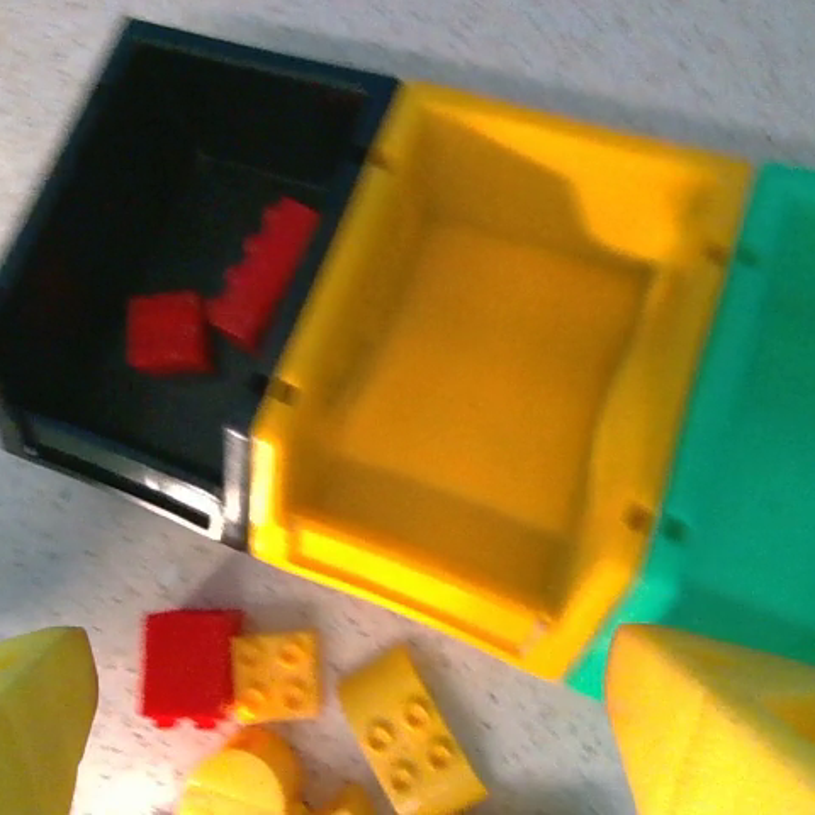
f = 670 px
Operator: From the camera's point of view, is the black bin at (48, 289) or the yellow bin at (303, 425) farther away? Reply in plain English.
Robot: Of the pair the yellow bin at (303, 425) and the black bin at (48, 289), the one farther out is the black bin.
Operator: Estimate the physical length of the black bin at (48, 289) from the picture. Reply in plain English.
Robot: The longest measurement of the black bin at (48, 289) is around 0.182 m.
Operator: At what distance from the camera does the red brick appear? Reply in plain English.
Robot: In this image, the depth of the red brick is roughly 0.250 m.
Operator: Distance of the green bin at (795, 442) from the lens? Reply in plain English.
Robot: From the viewpoint of this photo, the green bin at (795, 442) is 0.261 m away.
